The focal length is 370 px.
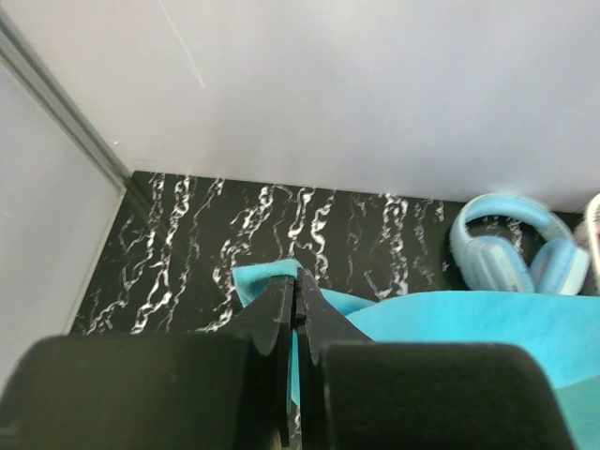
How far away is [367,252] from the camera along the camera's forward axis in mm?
626

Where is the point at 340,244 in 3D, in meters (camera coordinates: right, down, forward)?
(0.068, 0.027, 0.634)

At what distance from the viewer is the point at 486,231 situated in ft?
2.088

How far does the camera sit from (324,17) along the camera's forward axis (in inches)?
15.11

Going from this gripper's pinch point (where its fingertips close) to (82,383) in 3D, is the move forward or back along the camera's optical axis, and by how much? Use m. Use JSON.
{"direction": "back", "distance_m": 0.118}

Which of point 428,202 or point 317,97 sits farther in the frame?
point 428,202

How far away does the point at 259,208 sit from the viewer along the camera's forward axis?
2.203 feet

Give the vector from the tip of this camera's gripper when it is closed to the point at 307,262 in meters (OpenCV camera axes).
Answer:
(0.011, 0.039, 0.472)

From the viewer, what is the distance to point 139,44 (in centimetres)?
44.5

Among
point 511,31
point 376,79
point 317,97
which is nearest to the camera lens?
point 511,31

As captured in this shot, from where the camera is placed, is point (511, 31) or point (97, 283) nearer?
point (511, 31)

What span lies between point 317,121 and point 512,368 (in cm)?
52.2

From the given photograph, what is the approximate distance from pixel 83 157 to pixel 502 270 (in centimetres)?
68.9

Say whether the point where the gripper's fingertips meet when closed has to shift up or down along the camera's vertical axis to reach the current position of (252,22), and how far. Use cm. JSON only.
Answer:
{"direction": "up", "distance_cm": 24.6}

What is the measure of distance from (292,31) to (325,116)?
137mm

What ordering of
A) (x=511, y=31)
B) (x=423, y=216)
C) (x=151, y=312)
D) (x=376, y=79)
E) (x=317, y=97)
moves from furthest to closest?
(x=423, y=216) > (x=151, y=312) > (x=317, y=97) > (x=376, y=79) > (x=511, y=31)

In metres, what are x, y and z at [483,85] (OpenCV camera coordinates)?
(0.218, -0.171, 0.435)

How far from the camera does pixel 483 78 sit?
1.396 feet

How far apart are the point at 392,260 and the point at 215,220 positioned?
32.0cm

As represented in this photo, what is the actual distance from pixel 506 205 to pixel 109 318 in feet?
2.256

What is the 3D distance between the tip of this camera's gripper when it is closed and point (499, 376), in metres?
0.119

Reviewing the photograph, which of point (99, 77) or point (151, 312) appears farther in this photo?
point (151, 312)

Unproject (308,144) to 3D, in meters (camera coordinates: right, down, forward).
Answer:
(0.012, -0.132, 0.579)

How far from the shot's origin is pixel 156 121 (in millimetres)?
572

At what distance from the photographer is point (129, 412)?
3.0 centimetres

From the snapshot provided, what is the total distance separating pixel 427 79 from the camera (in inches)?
17.18

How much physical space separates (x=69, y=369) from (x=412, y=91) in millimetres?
490
